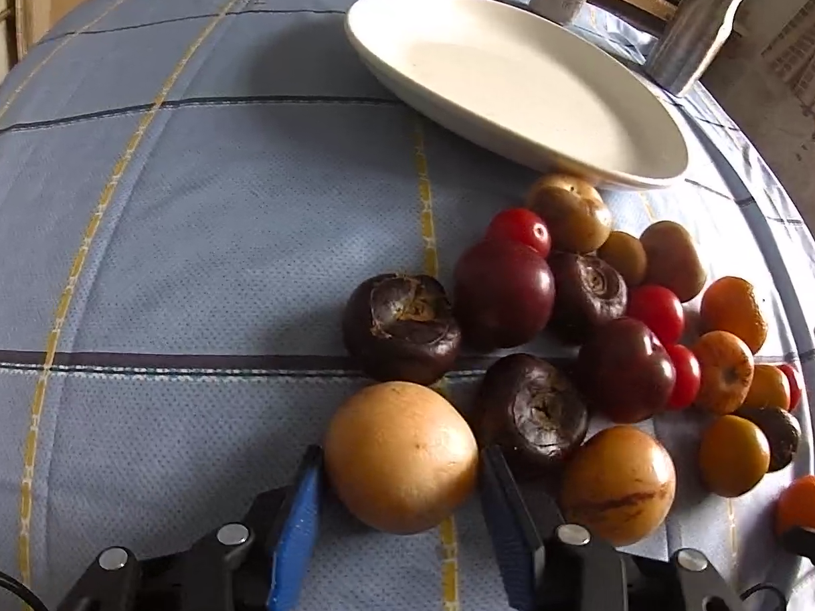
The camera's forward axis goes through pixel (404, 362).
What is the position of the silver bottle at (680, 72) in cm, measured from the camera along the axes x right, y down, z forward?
[35.2, -35.7, 33.5]
